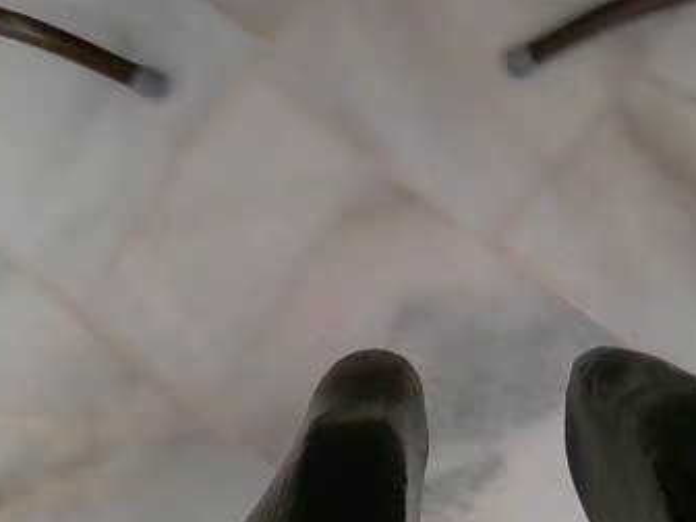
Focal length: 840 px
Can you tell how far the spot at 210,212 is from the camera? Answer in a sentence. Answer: It's roughly 73.6 centimetres from the lens.
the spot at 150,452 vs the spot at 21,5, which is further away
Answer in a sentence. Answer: The spot at 21,5, it's more distant.
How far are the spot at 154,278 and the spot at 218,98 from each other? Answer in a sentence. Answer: They're about 17.9 centimetres apart.
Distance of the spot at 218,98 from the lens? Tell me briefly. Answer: Around 78.1 centimetres.
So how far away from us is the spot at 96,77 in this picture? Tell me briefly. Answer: Maybe 81.1 centimetres.
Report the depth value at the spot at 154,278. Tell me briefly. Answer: 72.3 centimetres or so.
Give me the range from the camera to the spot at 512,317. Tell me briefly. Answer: Looks like 67.6 centimetres.
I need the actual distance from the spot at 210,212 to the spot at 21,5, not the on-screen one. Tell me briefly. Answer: approx 31.8 centimetres
